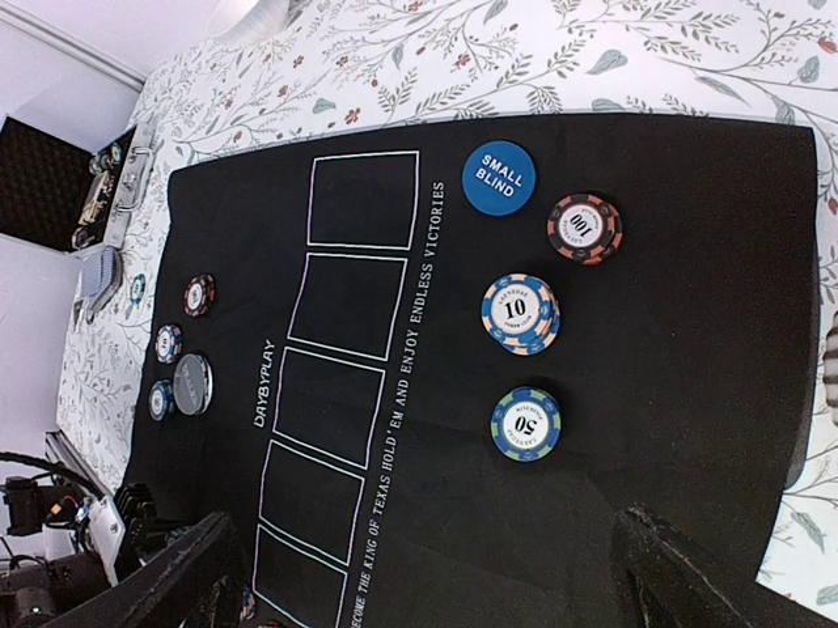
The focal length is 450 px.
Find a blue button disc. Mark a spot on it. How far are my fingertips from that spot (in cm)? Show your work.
Where the fingertips would meet: at (427, 540), depth ≈ 9.3 cm
Blue button disc: at (499, 173), depth ≈ 27.1 cm
Ahead = object depth − fingertip depth = 27.1 − 9.3 = 17.8 cm
Right of the fingertips ≈ 4.8 cm
Down from the fingertips ≈ -14.0 cm
Total distance = √(ahead² + right² + down²) = √(17.8² + 4.8² + (-14.0)²) = 23.1 cm
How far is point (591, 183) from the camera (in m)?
0.249
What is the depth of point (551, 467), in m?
0.234
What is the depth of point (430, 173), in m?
0.297
